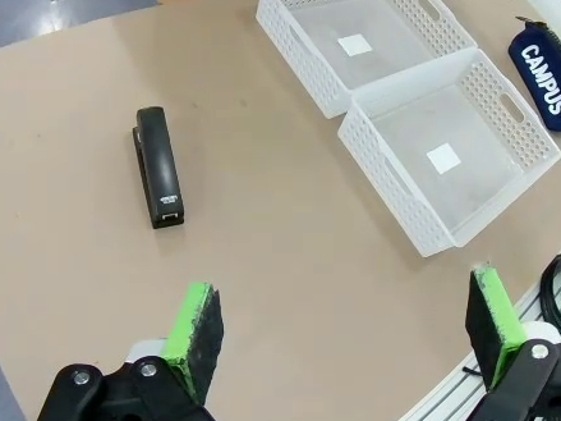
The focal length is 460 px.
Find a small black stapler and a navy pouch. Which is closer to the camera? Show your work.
Small black stapler: at (152, 142), depth: about 42.8 cm
Navy pouch: at (538, 54), depth: about 76.4 cm
Comparison: 42.8 < 76.4
Closer to the camera: small black stapler
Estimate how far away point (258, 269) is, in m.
0.460
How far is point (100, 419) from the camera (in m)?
0.089
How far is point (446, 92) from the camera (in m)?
0.714
